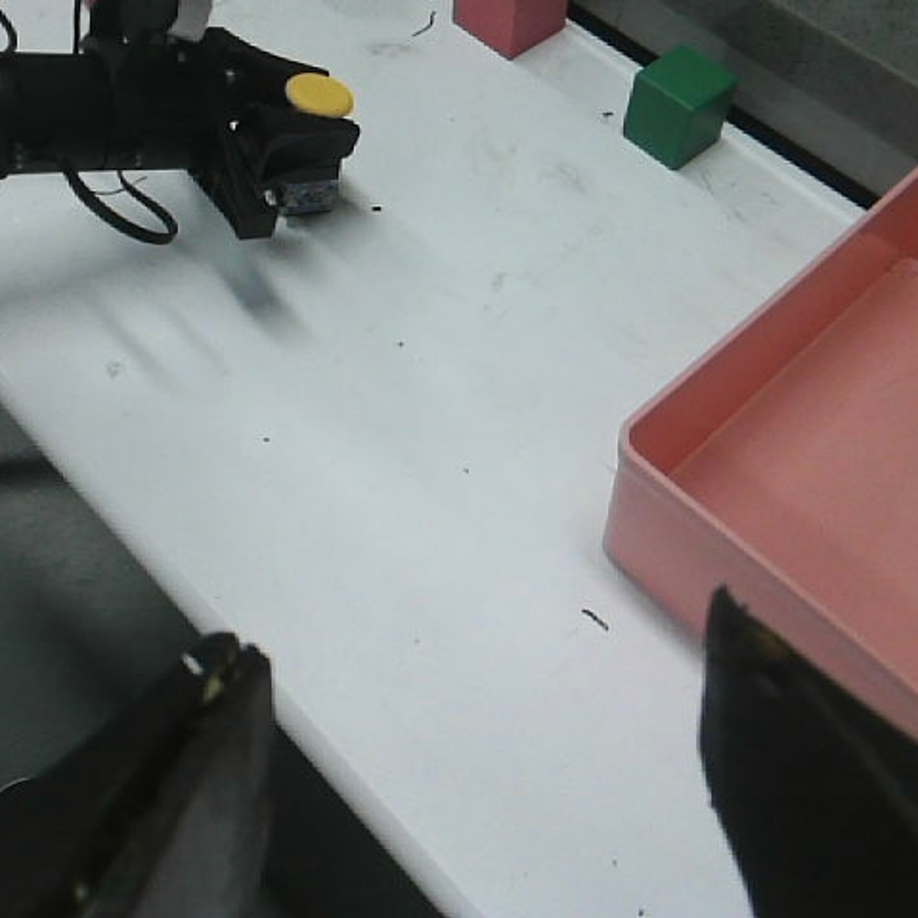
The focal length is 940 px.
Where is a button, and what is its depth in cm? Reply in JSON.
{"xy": [312, 94], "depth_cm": 51.4}
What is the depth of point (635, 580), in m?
0.46
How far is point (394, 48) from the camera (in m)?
0.67
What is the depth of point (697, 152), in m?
0.63
